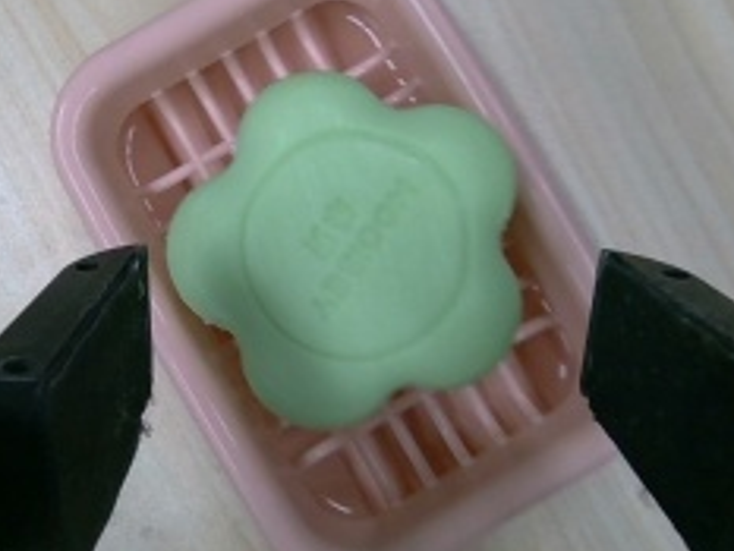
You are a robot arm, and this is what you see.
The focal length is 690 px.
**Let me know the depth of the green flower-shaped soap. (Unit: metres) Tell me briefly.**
In this image, the depth of the green flower-shaped soap is roughly 0.118 meters.

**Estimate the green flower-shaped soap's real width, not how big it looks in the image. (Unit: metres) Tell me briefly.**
The green flower-shaped soap is roughly 0.059 meters across.

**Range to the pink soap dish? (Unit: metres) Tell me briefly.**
The pink soap dish has a depth from the camera of 0.150 meters.

